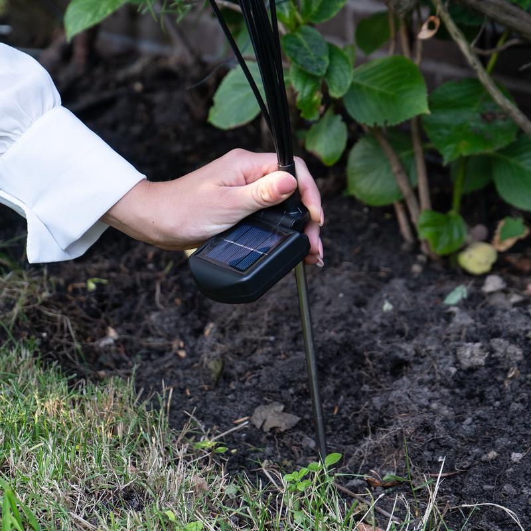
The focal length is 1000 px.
[request] Before I go further, how long is the pebble @ column 506, row 350, in cm? Number only.
[reply] 3.3
[request] Determine the physical width of the plant stem @ column 417, row 133. In cm, please. Number only.
[reply] 0.8
[request] Width of the green leaf @ column 466, row 120 greater than 4cm? Write 1 for yes and 0 for no.
[reply] 1
[request] Tell me the distance from the viewpoint to the metal stake in soil @ column 310, row 357. In cm, please. Number only.
[reply] 78.9
[request] is the black plastic housing @ column 252, row 275 over 10cm wide
Write 1 for yes and 0 for no.
[reply] 0
[request] How wide is the metal stake in soil @ column 310, row 357, so I know how far to open the claw, in cm? Number only.
[reply] 0.6
[request] Farther one, the pebble @ column 506, row 350 or the black plastic housing @ column 252, row 275?
[reply] pebble
